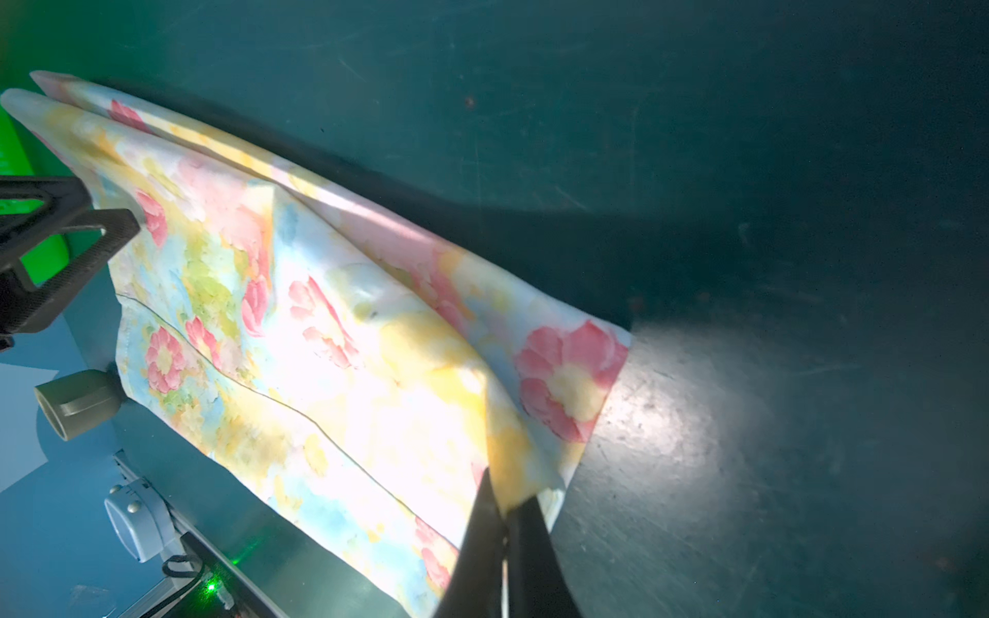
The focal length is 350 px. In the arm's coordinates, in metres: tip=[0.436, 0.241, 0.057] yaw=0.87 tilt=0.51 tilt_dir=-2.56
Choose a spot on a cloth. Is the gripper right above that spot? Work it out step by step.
Cloth: at (345, 355)
Going straight down, the gripper lands at: (540, 406)
Error right in the picture ≈ -0.092 m
Error up in the picture ≈ 0.000 m
Picture right, in the arm's axes = (cos(yaw), sin(yaw)) = (cos(0.87), sin(0.87)) = (0.645, 0.764)
Picture up, in the arm's axes = (-sin(yaw), cos(yaw)) = (-0.764, 0.645)
Move = error right * picture right + error up * picture up = -0.092 * (0.645, 0.764) + 0.000 * (-0.764, 0.645) = (-0.059, -0.070) m
New position = tip + move = (0.436, 0.241) + (-0.059, -0.070) = (0.377, 0.171) m
Distance to move = sqrt((-0.059)^2 + (-0.070)^2) = 0.092 m
Lined up (within 0.02 m)? 0.092 >= 0.02, so no
